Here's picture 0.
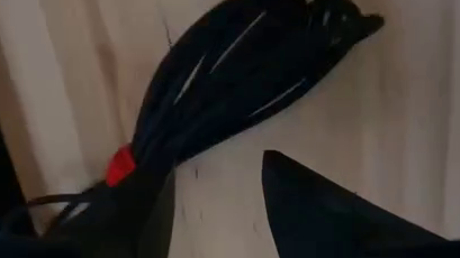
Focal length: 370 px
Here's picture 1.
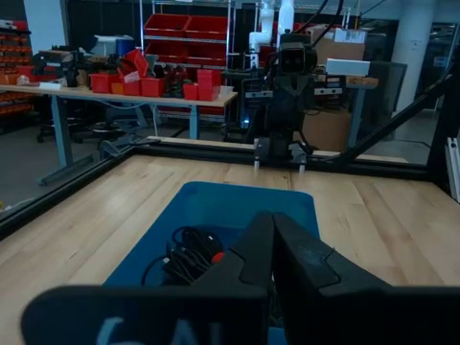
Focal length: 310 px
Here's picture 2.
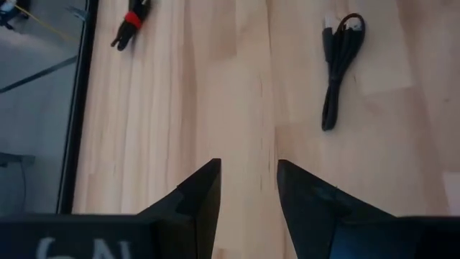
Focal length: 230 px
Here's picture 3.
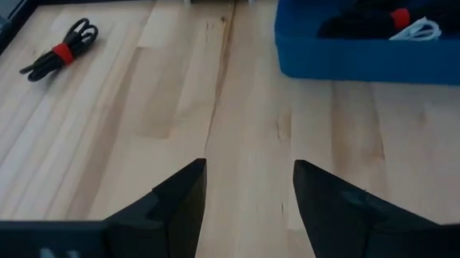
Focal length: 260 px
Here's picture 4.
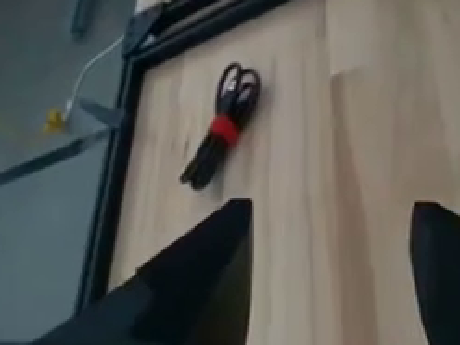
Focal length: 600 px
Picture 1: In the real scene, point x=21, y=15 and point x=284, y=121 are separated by 201 in, point to point.
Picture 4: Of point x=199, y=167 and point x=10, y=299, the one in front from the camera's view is point x=199, y=167.
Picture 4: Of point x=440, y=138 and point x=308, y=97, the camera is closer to point x=440, y=138.
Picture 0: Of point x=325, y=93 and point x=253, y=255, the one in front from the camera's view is point x=325, y=93.
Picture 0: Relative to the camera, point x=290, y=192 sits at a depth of 3 in.
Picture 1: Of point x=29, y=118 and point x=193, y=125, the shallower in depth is point x=193, y=125.
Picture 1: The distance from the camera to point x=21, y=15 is 172 in.
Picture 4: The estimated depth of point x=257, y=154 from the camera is 21 in.
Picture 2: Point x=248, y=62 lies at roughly 12 in from the camera.
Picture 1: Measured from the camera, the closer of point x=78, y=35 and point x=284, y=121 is point x=284, y=121.
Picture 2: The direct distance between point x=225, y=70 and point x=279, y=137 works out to 5 in.
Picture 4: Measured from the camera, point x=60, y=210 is 91 in away.
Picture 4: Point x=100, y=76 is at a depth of 101 in.
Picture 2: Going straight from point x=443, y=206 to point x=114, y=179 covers 16 in.
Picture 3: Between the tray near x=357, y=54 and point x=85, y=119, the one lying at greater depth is point x=85, y=119.
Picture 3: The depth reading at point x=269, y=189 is 10 in.
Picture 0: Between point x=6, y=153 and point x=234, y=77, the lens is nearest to point x=234, y=77.
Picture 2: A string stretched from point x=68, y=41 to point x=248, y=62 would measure 112 in.
